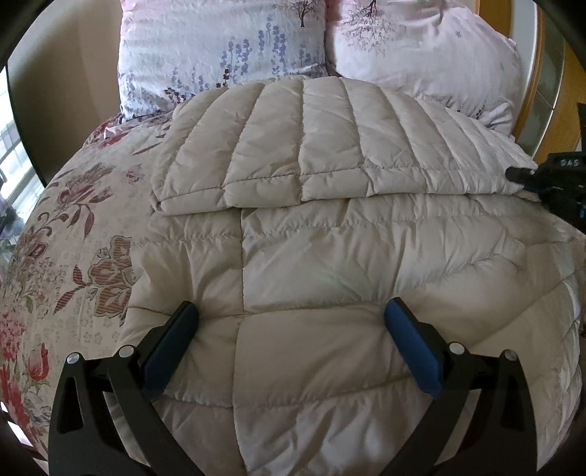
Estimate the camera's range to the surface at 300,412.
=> 0.065m
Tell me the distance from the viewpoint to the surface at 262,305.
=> 0.099m
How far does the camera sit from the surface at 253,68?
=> 0.275m
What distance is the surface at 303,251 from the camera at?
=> 0.115m
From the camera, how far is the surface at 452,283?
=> 0.099m
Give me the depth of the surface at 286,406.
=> 0.066m
